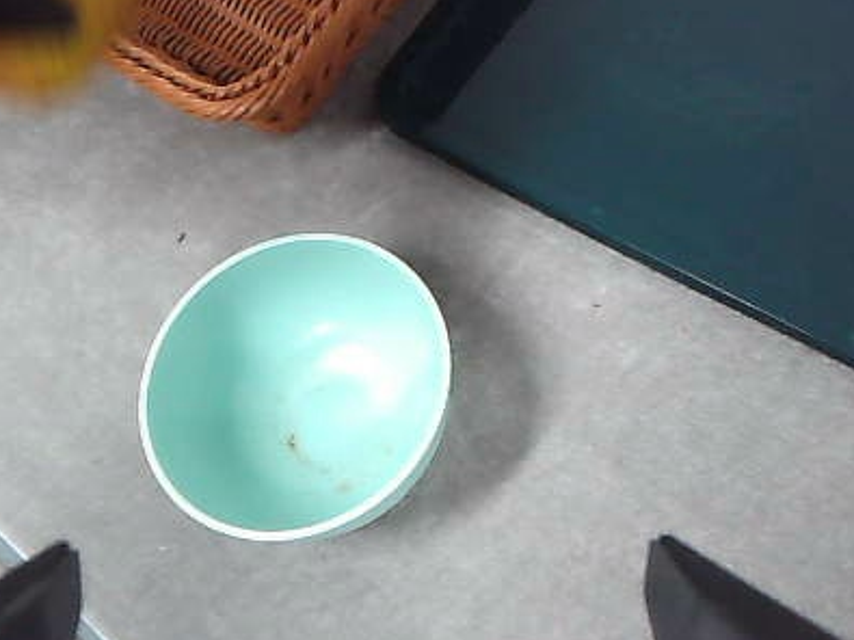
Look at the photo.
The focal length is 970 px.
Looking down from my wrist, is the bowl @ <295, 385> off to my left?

Yes

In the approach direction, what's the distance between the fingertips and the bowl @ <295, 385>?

11 inches

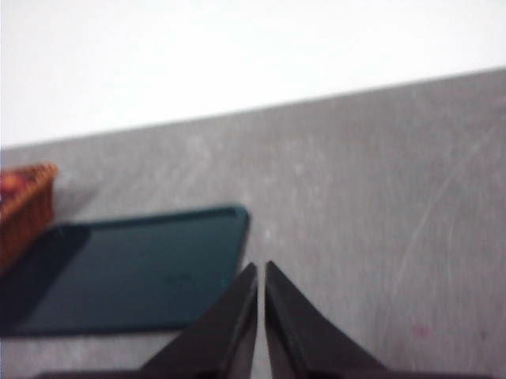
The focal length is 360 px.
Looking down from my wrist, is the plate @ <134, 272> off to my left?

Yes

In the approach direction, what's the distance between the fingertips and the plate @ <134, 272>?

8 inches

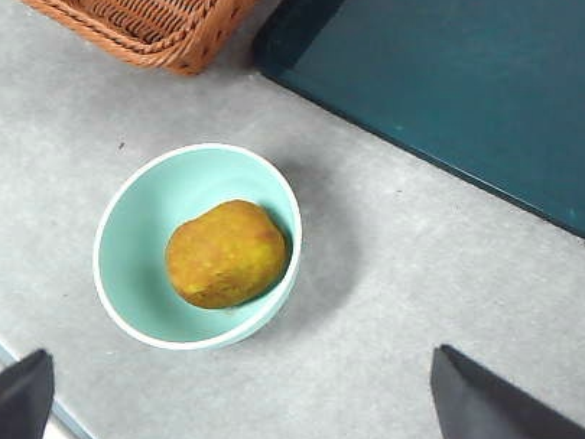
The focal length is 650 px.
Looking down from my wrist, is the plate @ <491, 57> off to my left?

No

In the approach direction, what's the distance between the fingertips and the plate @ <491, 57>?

12 inches

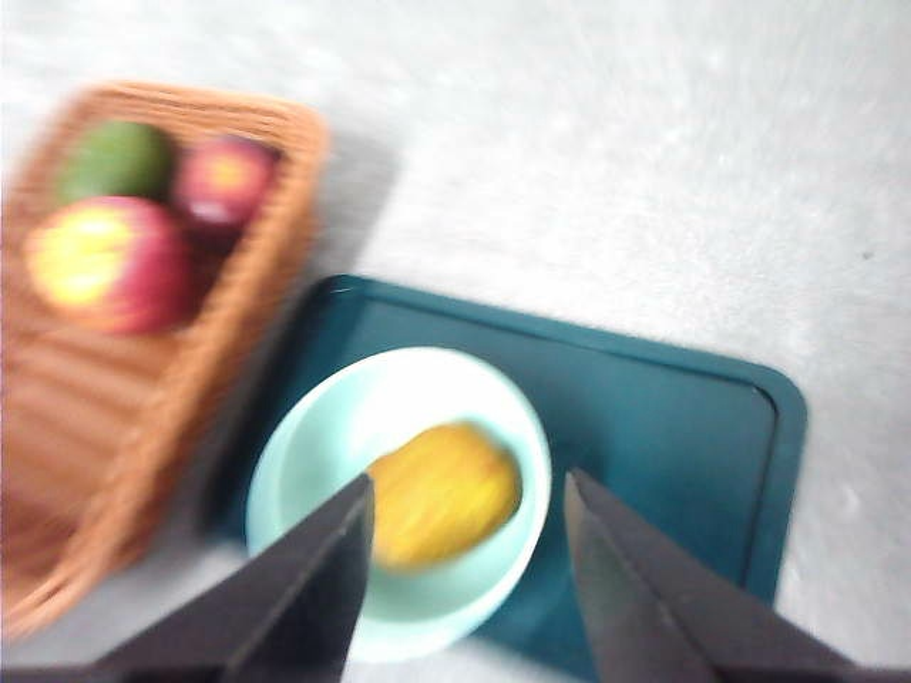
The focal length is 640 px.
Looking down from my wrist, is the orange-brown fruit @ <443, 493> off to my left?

Yes

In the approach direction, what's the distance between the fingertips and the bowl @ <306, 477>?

6 inches

